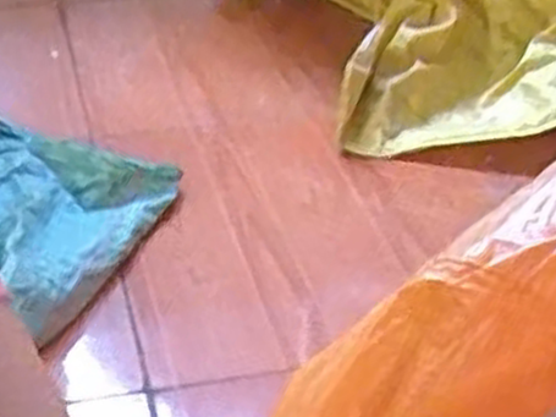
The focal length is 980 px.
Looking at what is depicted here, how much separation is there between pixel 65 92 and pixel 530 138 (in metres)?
0.797

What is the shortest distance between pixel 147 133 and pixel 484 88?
577 mm

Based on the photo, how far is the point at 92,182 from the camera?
1.389 m

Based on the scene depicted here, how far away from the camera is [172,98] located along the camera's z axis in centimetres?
165.5

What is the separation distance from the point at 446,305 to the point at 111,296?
753 millimetres

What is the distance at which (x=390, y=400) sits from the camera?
1.789 feet

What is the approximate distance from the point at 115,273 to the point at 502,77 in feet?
2.523

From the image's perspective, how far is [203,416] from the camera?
111.2cm

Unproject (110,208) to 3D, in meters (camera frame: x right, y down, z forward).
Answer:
(-0.235, 0.000, 1.355)

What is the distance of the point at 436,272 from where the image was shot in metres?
0.564

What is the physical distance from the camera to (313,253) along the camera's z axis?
1305 millimetres

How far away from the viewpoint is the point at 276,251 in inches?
51.88

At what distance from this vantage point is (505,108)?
5.129ft

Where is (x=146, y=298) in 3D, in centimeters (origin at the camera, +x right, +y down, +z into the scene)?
(-16.7, 11.4, 122.0)

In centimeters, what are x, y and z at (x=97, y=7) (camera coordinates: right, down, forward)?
(-36.3, -40.1, 194.1)

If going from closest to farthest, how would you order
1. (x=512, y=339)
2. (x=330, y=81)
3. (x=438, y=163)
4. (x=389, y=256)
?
1. (x=512, y=339)
2. (x=389, y=256)
3. (x=438, y=163)
4. (x=330, y=81)

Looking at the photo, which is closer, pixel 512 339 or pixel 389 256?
pixel 512 339

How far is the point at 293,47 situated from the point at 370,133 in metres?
0.346

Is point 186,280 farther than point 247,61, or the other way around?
point 247,61

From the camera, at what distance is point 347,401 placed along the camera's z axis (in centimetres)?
54.9

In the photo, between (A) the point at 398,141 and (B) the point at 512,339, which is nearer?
(B) the point at 512,339

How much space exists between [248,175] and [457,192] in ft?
1.055

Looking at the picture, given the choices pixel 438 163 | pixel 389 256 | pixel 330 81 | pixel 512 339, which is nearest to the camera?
pixel 512 339
